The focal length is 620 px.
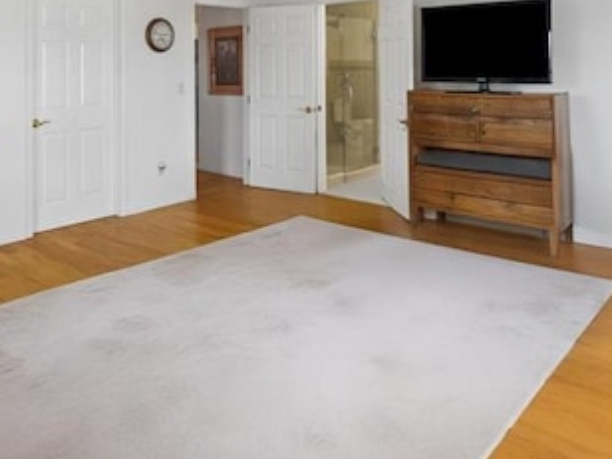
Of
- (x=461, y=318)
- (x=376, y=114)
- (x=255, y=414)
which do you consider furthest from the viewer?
(x=376, y=114)

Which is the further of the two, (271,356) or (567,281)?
(567,281)

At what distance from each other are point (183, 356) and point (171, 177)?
3539 millimetres

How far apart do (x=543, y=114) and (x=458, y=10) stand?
118 centimetres

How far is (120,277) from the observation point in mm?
4032

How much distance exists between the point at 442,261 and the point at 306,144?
2.67 metres

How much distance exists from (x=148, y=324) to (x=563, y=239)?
337 cm

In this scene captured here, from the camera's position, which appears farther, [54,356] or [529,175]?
[529,175]

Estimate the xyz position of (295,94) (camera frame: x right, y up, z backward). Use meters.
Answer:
(-0.13, 1.47, -6.60)

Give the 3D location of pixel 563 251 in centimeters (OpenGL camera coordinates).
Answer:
(189, -14, -476)

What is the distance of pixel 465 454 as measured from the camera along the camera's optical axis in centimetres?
225

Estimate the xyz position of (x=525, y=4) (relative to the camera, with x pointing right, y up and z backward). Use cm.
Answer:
(168, 173, -471)

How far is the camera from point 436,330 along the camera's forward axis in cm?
326

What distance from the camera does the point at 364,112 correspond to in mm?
8059

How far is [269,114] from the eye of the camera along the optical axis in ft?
22.6

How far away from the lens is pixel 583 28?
4.70 meters

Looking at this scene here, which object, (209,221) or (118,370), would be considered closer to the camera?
(118,370)

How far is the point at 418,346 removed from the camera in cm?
307

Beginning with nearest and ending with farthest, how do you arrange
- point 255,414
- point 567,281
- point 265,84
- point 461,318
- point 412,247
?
point 255,414 → point 461,318 → point 567,281 → point 412,247 → point 265,84

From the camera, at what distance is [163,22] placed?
574 centimetres

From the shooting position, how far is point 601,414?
2.55 meters

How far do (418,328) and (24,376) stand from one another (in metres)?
1.88

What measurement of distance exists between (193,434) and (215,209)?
3837 mm
